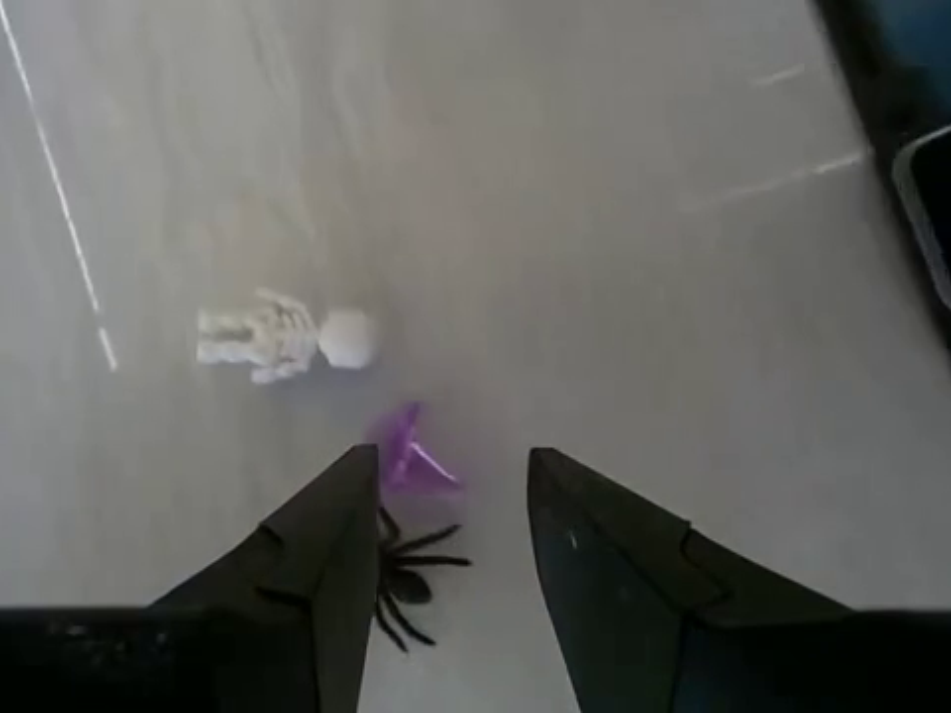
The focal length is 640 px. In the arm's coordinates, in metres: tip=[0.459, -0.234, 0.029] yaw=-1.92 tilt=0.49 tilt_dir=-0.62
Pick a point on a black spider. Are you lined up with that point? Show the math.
Black spider: at (407, 581)
Going straight down, the gripper lands at: (432, 469)
Error right in the image ~ -0.006 m
Error up in the image ~ -0.022 m
Image right, in the arm's axes = (cos(yaw), sin(yaw)) = (cos(-1.92), sin(-1.92)) = (-0.342, -0.940)
Image up, in the arm's axes = (-sin(yaw), cos(yaw)) = (0.940, -0.342)
Move = error right * image right + error up * image up = -0.006 * (-0.342, -0.940) + (-0.022) * (0.940, -0.342) = (-0.019, 0.013) m
Goal = tip + move = (0.459, -0.234) + (-0.019, 0.013) = (0.440, -0.221) m
Distance to move = sqrt((-0.019)**2 + 0.013**2) = 0.023 m
Lined up (within 0.02 m)? 0.023 >= 0.02, so no
